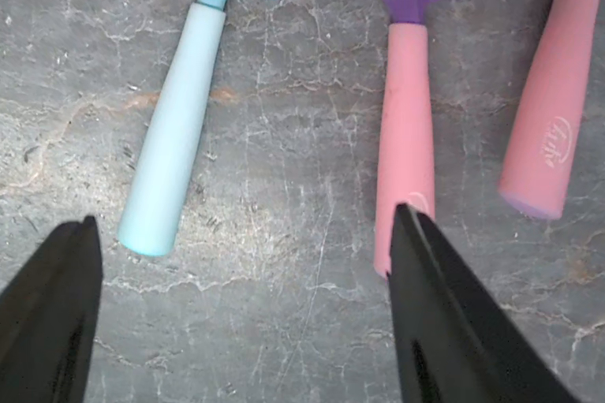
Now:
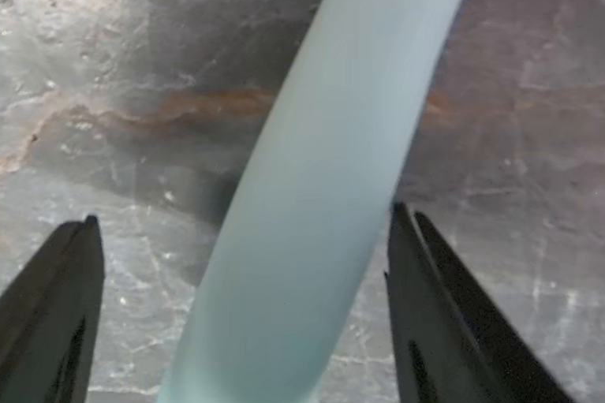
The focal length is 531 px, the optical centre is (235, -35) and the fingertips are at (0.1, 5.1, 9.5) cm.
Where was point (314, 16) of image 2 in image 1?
[175, 56]
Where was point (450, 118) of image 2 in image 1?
[235, 99]
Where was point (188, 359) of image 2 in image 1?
[130, 210]
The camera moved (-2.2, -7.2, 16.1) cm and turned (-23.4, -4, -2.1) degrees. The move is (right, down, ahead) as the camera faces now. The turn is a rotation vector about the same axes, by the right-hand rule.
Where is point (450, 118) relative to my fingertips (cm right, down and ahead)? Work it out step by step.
In image 1: (235, 99)
Lens distortion: small
Corrected for the turn = (235, 99) rotated by (23.4, 4, 2.1) degrees = (271, -121)
Parallax in y = -121 - 118 = -239 px
Pixels from centre = -121 - (-35) = -86 px
Depth = (focal length * move down - pixels from centre * move ahead) / parallax = (531 * (-7.2) - (-86) * 16.1) / (-239) = (-3823.2 - (-1384.6)) / (-239) = -2438.6 / (-239) = 10.2 cm
Right of the camera = (x - centre x) * depth / focal length = (450 - 235) * 10.2 / 531 = 4.1 cm
Down from the camera = (y - centre y) * depth / focal length = (118 - (-35)) * 10.2 / 531 = 2.9 cm
Offset = (right, down, depth) - fingertips = (4.1, 2.9, 10.2) - (0.1, 5.1, 9.5) = (4.0, -2.2, 0.7) cm
Between the fingers? no
